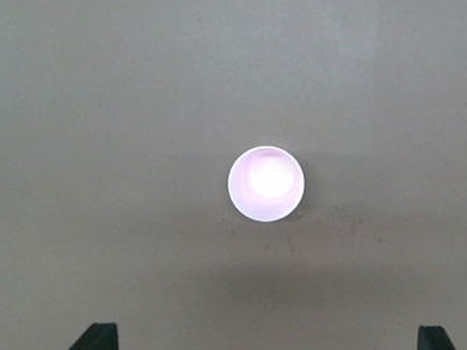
The cup seen at (264,183) is roughly 80 mm across.
